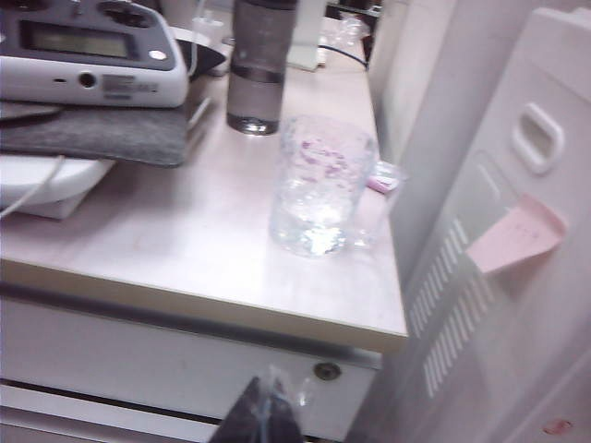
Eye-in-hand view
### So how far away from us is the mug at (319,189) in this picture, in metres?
Maybe 0.317 m.

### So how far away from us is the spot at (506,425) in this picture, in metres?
Maybe 0.362 m.

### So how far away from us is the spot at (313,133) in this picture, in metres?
Maybe 0.353 m.

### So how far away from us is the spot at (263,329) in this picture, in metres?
Maybe 0.321 m.

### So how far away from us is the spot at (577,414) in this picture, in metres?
Maybe 0.342 m.

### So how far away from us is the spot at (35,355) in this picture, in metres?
Maybe 0.384 m.

